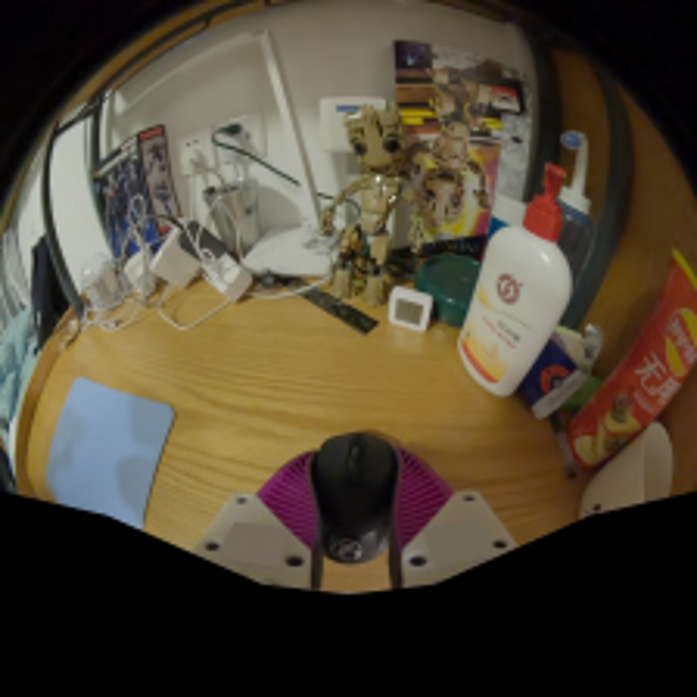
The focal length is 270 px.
Distance of the point at (409, 502) from the lens?
1. 15.3 centimeters
2. 6.4 centimeters
3. 9.9 centimeters
4. 4.1 centimeters
3
quick q: the point at (222, 362) under 40 centimeters from the cam?
1. No
2. Yes
2
What depth would a depth sensor at the camera report for the point at (312, 430)?
1. 14.5 centimeters
2. 21.7 centimeters
2
Is the point at (250, 325) in excess of 60 centimeters from the lens?
1. No
2. Yes
1
What is the depth value of the point at (499, 449)?
1. 36.7 centimeters
2. 69.2 centimeters
3. 19.4 centimeters
3
Tell me how far into the scene the point at (169, 483) sits, measured from the camera.
1. 29.3 centimeters
2. 17.7 centimeters
2
Quick check: how far is the point at (312, 430) from the point at (222, 362)?
1. 6.5 centimeters
2. 3.2 centimeters
3. 13.0 centimeters
3
What distance separates the point at (552, 471) from the camera?
1. 10.5 centimeters
2. 17.0 centimeters
2
